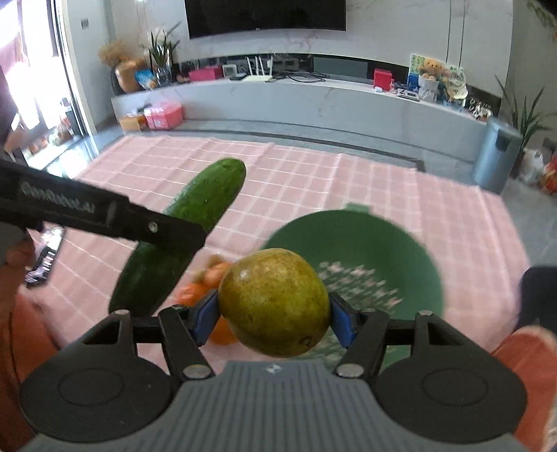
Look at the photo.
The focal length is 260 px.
- Which is closer to where the photo was taken from, the spot at pixel column 401, row 152 or the spot at pixel column 152, row 50?
= spot at pixel column 401, row 152
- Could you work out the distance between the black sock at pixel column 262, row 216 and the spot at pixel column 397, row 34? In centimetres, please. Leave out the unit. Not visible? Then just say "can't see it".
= can't see it
- does the yellow-green pear exceed 5 centimetres in distance from the camera
Write 1 for yes and 0 for no. Not visible? Then just say "can't see it".
= 1.
- Find a long grey counter and give the pixel. Not visible? Then just say "can't see it".
= column 313, row 101
